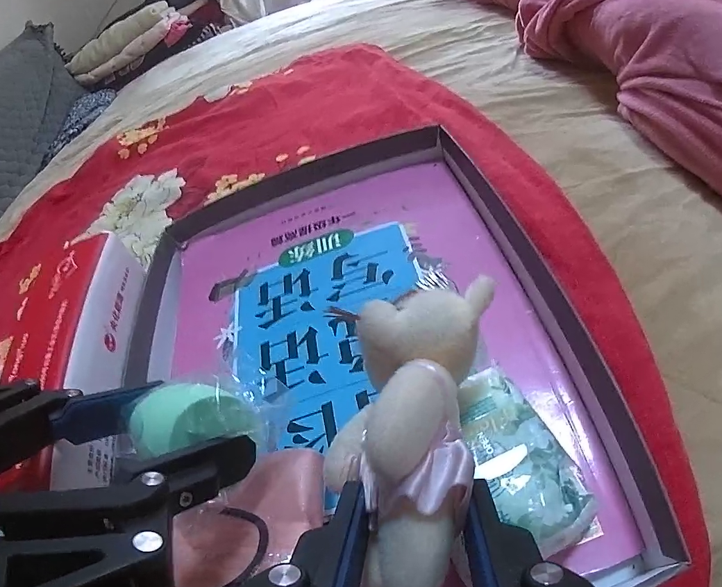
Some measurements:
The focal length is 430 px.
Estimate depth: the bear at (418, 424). roughly 9.6 centimeters
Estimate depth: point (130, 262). roughly 26.0 centimeters
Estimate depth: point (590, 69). roughly 41.7 centimeters
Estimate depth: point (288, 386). roughly 21.2 centimeters
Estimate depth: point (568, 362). roughly 17.0 centimeters
